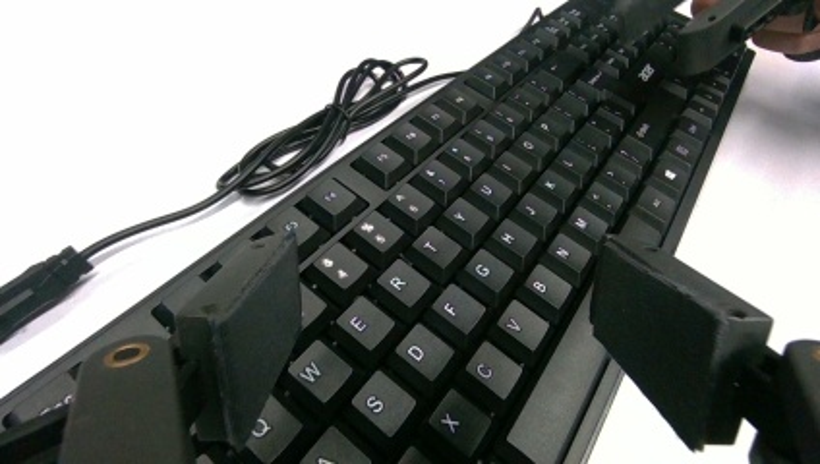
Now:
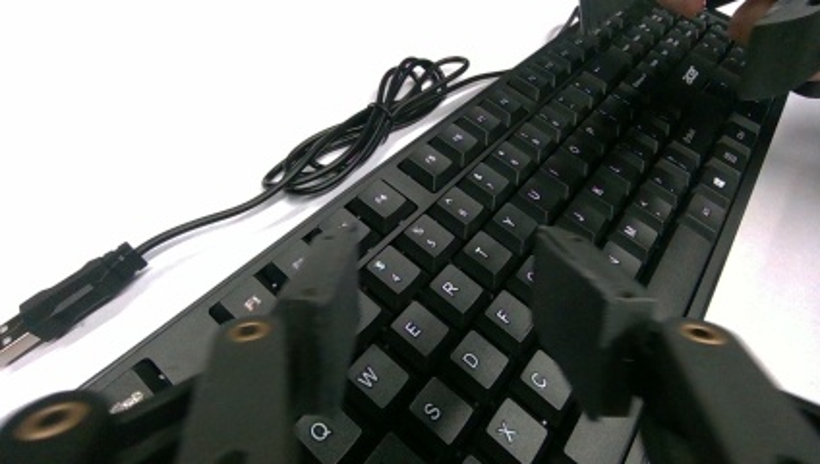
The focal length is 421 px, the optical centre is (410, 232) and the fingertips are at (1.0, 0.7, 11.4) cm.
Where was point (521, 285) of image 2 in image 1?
[470, 278]
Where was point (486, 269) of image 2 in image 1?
[435, 263]
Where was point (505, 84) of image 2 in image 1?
[462, 83]
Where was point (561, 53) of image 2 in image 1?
[519, 52]
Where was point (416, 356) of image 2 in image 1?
[361, 351]
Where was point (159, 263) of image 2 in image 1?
[108, 267]
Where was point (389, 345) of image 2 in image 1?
[335, 339]
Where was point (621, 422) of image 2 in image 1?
[566, 408]
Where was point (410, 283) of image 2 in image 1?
[357, 278]
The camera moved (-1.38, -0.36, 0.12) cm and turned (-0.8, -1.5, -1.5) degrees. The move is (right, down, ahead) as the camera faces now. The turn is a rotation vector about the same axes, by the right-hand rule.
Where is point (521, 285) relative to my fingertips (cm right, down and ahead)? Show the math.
Match in image 1: (470, 278)
Lens distortion: small
Corrected for the turn = (470, 278) rotated by (0.8, 1.5, 1.5) degrees = (480, 274)
Disparity in x = 480 − 521 = -41 px
Pixels from centre = 480 − 410 = 70 px
Depth = (focal length × move right − pixels from centre × move ahead) ÷ disparity = (421 × (-1.38) − 70 × 0.12) ÷ (-41) = (-580.98 − 8.4) ÷ (-41) = -589.38 ÷ (-41) = 14.4 cm
Right of the camera = (x − centre x) × depth ÷ focal length = (521 − 410) × 14.4 ÷ 421 = 3.8 cm
Down from the camera = (y − centre y) × depth ÷ focal length = (285 − 232) × 14.4 ÷ 421 = 1.8 cm
From the fingertips = (right, down, depth) − fingertips = (3.8, 1.8, 14.4) − (1.0, 0.7, 11.4) = (2.8, 1.1, 3.0) cm
Would the fingertips close on that exact spot? no
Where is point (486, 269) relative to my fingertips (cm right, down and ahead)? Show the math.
Match in image 1: (435, 263)
Lens distortion: small
Corrected for the turn = (435, 263) rotated by (0.8, 1.5, 1.5) degrees = (445, 258)
Disparity in x = 445 − 486 = -41 px
Pixels from centre = 445 − 410 = 35 px
Depth = (focal length × move right − pixels from centre × move ahead) ÷ disparity = (421 × (-1.38) − 35 × 0.12) ÷ (-41) = (-580.98 − 4.2) ÷ (-41) = -585.18 ÷ (-41) = 14.3 cm
Right of the camera = (x − centre x) × depth ÷ focal length = (486 − 410) × 14.3 ÷ 421 = 2.6 cm
Down from the camera = (y − centre y) × depth ÷ focal length = (269 − 232) × 14.3 ÷ 421 = 1.3 cm
From the fingertips = (right, down, depth) − fingertips = (2.6, 1.3, 14.3) − (1.0, 0.7, 11.4) = (1.6, 0.6, 2.9) cm
Would the fingertips close on that exact spot? no
